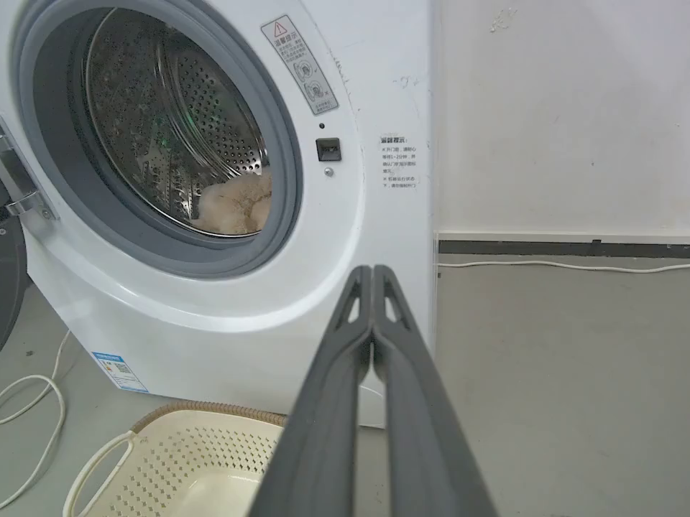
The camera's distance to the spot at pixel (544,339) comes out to 69.6 cm.
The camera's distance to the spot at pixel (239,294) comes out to 48.6 cm.
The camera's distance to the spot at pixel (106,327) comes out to 58.1 cm.
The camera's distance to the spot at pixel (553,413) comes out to 57.2 cm.
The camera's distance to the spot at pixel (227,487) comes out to 55.3 cm.
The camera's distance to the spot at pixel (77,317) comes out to 58.7 cm.
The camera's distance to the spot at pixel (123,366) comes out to 65.1 cm.
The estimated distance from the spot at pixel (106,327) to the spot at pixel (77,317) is 5.4 cm.
